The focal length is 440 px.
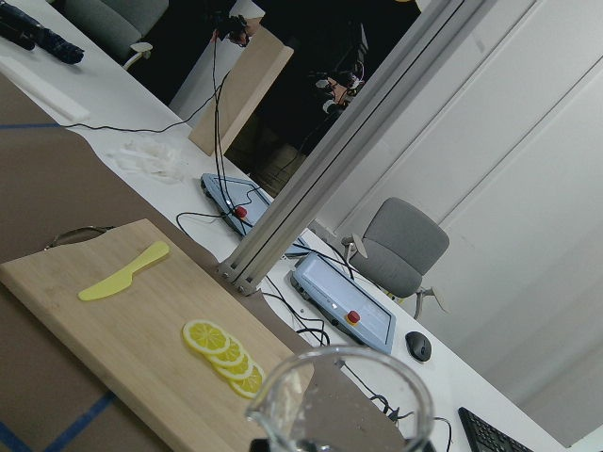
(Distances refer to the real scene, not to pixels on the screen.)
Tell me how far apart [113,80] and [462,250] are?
6.553 ft

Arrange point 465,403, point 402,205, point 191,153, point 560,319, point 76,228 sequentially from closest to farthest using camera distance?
point 76,228, point 465,403, point 191,153, point 402,205, point 560,319

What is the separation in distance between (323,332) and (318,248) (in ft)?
1.74

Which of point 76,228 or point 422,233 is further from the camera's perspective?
point 422,233

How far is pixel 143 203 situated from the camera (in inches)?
27.84

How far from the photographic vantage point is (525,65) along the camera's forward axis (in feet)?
7.17

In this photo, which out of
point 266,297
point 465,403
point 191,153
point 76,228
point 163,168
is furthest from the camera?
point 191,153

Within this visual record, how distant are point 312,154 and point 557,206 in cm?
218.2

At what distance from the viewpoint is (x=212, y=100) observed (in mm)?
1278

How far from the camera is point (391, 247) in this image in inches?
86.43

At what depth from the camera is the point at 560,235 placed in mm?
2357

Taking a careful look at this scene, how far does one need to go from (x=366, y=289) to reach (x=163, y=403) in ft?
2.97

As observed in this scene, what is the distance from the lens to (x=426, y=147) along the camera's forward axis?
241.1cm

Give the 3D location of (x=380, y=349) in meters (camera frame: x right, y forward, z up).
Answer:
(0.178, 1.001, -0.288)

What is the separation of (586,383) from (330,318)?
1796 mm

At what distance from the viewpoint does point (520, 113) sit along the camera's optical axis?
2248 millimetres

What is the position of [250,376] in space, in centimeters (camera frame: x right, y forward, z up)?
(-6.3, 52.4, -18.3)

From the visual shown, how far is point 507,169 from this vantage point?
2.33 meters

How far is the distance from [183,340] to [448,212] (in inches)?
86.57

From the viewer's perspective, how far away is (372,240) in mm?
2177

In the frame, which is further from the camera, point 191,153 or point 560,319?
point 560,319

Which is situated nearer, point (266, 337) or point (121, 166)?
point (266, 337)

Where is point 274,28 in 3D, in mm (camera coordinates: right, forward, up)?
(-77, 1199, 540)
